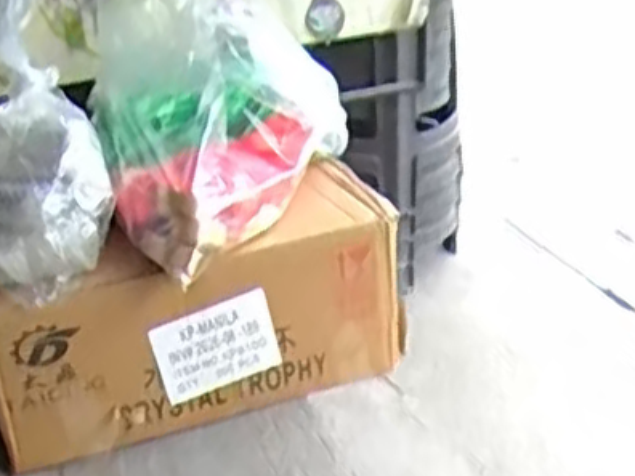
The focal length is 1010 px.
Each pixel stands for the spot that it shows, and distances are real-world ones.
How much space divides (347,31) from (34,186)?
649mm

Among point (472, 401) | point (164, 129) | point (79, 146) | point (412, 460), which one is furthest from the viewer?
point (472, 401)

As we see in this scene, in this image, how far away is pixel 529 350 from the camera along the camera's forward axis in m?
1.986

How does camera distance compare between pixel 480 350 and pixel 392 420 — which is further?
pixel 480 350

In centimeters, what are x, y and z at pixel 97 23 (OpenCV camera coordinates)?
(-30.9, -30.1, 140.4)

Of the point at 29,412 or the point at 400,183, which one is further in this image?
the point at 400,183

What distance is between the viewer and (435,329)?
6.643ft

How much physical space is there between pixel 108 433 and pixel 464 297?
1.068m

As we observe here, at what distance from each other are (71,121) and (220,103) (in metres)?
0.239

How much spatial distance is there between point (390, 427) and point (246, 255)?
1.959 feet

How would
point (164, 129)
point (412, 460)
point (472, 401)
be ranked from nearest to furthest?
point (164, 129)
point (412, 460)
point (472, 401)

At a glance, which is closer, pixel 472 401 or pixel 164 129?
pixel 164 129

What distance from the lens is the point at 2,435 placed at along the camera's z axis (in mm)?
1214

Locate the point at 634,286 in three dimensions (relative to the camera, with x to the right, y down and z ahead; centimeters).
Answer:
(70.7, 10.8, 229.4)

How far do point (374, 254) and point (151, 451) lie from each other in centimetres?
39.0

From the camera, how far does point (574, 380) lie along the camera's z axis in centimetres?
188.6

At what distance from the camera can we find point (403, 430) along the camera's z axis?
1.708 m

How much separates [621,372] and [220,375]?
947 mm

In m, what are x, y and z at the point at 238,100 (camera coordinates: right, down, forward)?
(-0.105, -0.182, 1.332)

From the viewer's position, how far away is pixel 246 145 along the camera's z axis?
1316 mm

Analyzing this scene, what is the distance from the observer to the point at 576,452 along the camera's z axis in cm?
164.7

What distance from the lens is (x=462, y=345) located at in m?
1.983

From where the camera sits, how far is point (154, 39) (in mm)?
1318
